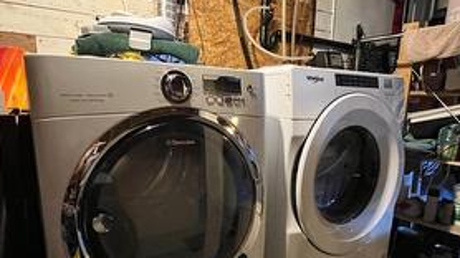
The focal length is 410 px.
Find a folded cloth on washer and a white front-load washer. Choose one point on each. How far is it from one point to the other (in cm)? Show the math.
Folded cloth on washer: pixel (123, 45), depth ≈ 127.4 cm
White front-load washer: pixel (146, 210), depth ≈ 111.6 cm
Gap across the image ≈ 51.6 cm
Depth gap = 127.4 - 111.6 = 15.8 cm
Straight-line distance = √(gap across the image² + depth gap²) = √(51.6² + 15.8²) = 54.0 cm
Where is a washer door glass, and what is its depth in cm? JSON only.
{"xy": [167, 207], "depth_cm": 115.1}
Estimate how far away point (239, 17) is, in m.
2.159
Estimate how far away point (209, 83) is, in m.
1.078
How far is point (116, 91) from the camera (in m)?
0.959
